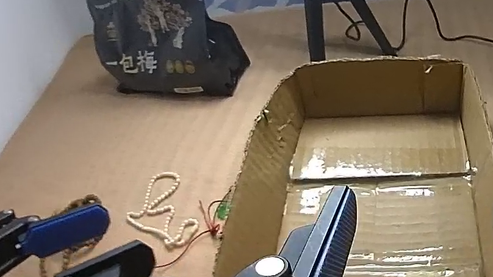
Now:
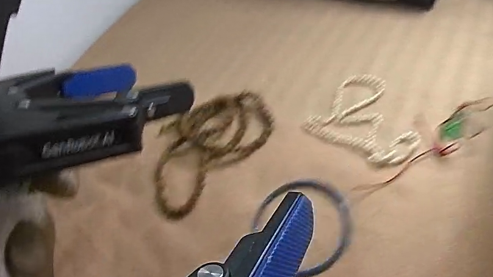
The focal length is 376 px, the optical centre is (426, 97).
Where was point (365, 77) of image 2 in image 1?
[166, 172]
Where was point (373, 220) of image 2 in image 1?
out of view
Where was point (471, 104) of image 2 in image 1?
hidden
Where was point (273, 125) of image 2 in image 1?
[109, 220]
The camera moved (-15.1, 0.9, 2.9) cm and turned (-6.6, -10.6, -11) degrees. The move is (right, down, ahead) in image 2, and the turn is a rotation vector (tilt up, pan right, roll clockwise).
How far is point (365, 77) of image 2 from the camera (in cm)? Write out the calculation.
In image 1: (166, 172)
Lens distortion: too large to triangulate
Depth by eye ≈ 33.0 cm
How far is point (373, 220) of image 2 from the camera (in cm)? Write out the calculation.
In image 1: out of view, so can't triangulate
Depth by eye ≈ 23.7 cm
